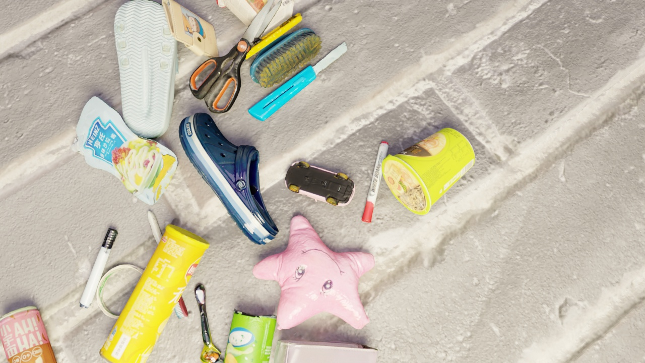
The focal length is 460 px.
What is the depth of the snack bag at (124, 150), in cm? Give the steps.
Edges: (79, 119), (168, 185)
Actual size parallel to the image plane: about 18.8 cm
Size in the image = sqrt((168 - 79)^2 + (185 - 119)^2) = 111 px
Distance = focal length * actual size / size in the image = 460 * 18.8 / 111 = 77.9 cm
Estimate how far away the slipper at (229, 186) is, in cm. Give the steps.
Edges: (190, 115), (277, 233)
Actual size parallel to the image plane: about 23.7 cm
Size in the image = sqrt((277 - 190)^2 + (233 - 115)^2) = 147 px
Distance = focal length * actual size / size in the image = 460 * 23.7 / 147 = 74.2 cm
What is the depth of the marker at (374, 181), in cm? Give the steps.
Edges: (385, 141), (365, 222)
Actual size parallel to the image plane: about 14.3 cm
Size in the image = sqrt((385 - 365)^2 + (222 - 141)^2) = 83 px
Distance = focal length * actual size / size in the image = 460 * 14.3 / 83 = 79.3 cm
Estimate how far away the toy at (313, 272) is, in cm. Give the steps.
Edges: (253, 268), (373, 267)
Actual size parallel to the image plane: about 18.6 cm
Size in the image = sqrt((373 - 253)^2 + (268 - 267)^2) = 120 px
Distance = focal length * actual size / size in the image = 460 * 18.6 / 120 = 71.3 cm
